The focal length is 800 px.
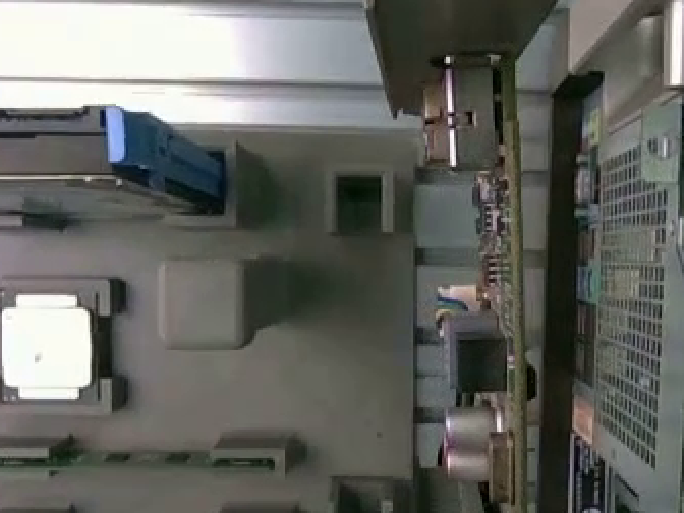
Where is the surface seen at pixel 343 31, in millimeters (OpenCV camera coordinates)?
(1, -110, 402)

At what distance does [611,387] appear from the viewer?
30.9 cm

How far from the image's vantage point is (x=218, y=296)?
258 millimetres

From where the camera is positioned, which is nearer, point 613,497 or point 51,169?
point 51,169

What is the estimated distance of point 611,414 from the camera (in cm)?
30.8

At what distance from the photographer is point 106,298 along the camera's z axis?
0.39m

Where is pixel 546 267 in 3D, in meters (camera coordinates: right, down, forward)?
(0.099, 0.005, 0.381)

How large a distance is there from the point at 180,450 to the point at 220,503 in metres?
0.03

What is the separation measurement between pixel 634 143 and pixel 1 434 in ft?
1.06

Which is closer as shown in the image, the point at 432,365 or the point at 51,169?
the point at 51,169

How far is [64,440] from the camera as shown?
397 millimetres

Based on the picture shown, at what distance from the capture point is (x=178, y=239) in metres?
0.40

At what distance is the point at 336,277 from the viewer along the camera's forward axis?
1.299ft

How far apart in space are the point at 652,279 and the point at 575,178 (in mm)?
115

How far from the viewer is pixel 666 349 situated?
0.24 metres

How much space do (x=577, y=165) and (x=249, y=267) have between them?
179 millimetres

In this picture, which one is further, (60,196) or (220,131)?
(220,131)

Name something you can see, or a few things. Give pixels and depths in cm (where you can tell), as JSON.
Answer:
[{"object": "computer case", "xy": [670, 259], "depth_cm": 24.3}, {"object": "grey parts holder", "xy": [245, 422], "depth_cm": 39.9}, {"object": "gpu", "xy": [493, 302]}]
